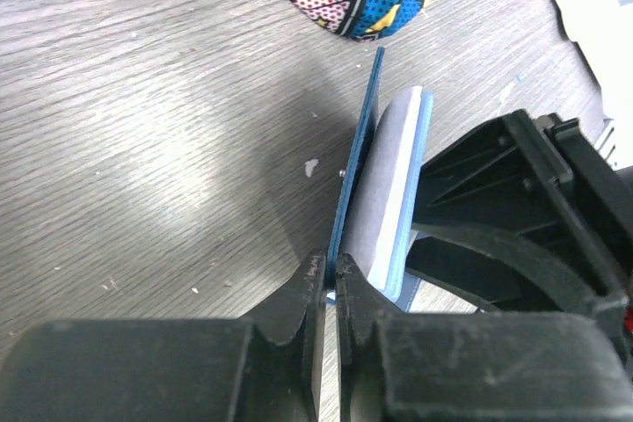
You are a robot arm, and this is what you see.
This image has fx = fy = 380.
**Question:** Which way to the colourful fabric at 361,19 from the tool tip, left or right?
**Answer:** right

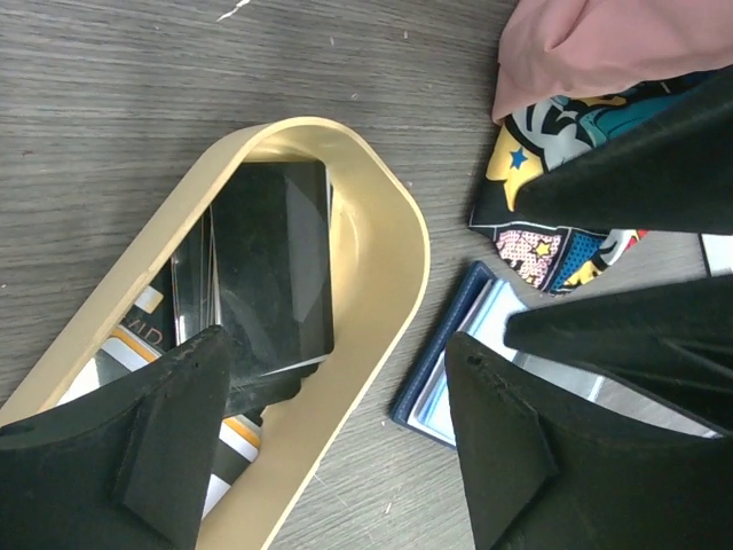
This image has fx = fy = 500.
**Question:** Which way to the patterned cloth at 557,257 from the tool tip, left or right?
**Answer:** right

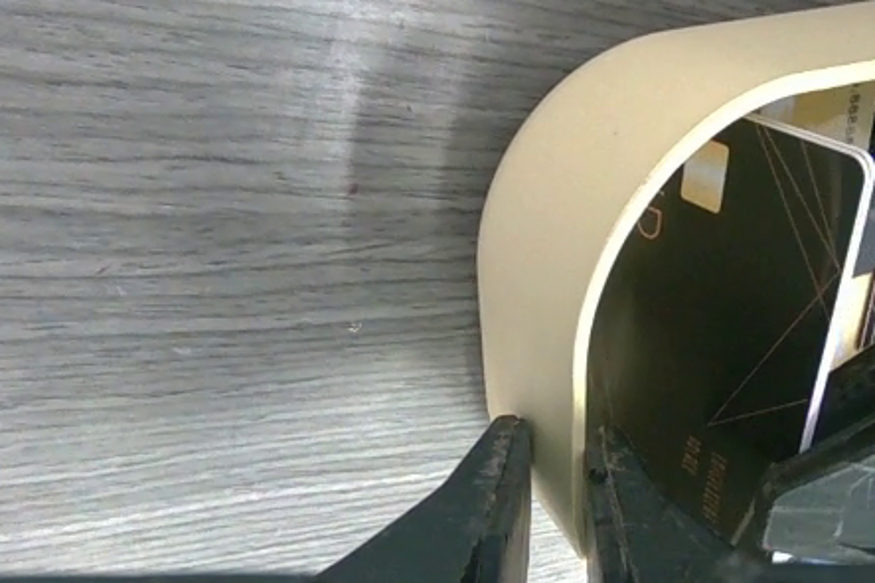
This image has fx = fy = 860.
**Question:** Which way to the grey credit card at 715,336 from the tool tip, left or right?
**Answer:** right

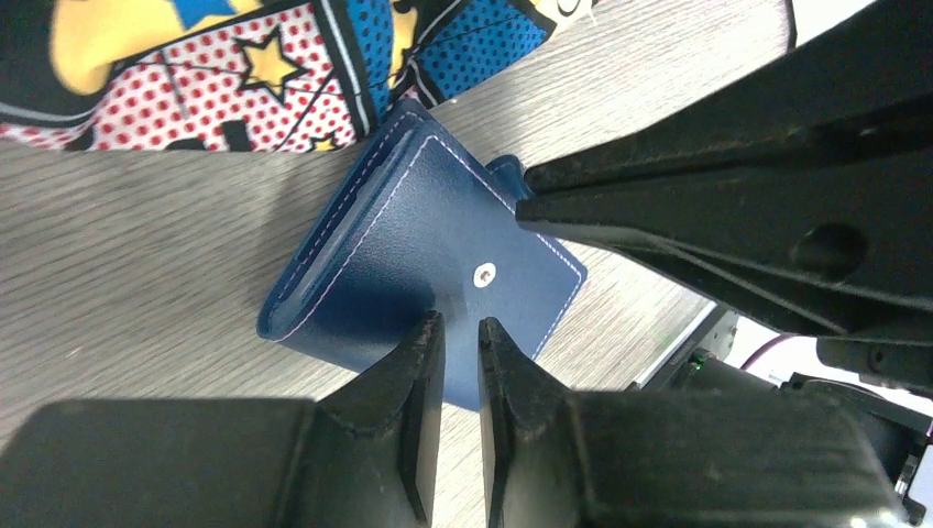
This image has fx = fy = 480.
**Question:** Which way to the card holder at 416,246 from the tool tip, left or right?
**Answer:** left

